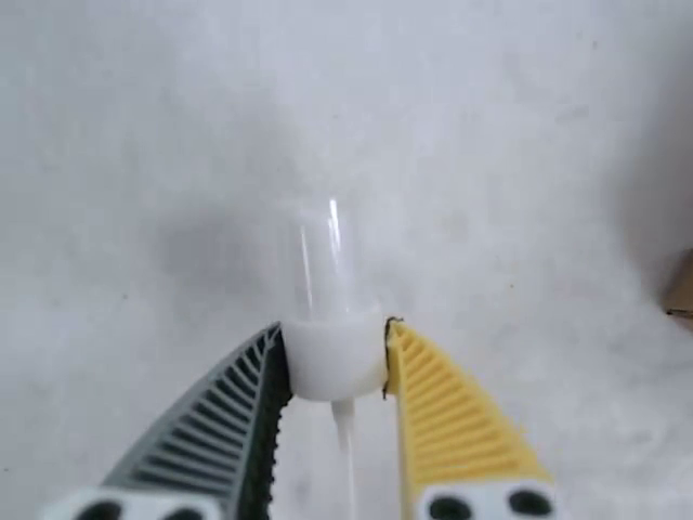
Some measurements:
Compute the depth of the spot at pixel (389, 348) in camera coordinates. Use inches. Roughly is fine. Digits only. Answer: 5
How far off is the spot at pixel (469, 272) from whoever took this picture? Use inches. Roughly is fine. Digits only. Answer: 6
What's the distance from my viewpoint to the spot at pixel (606, 407)? Use inches. Roughly is fine. Digits only. Answer: 6
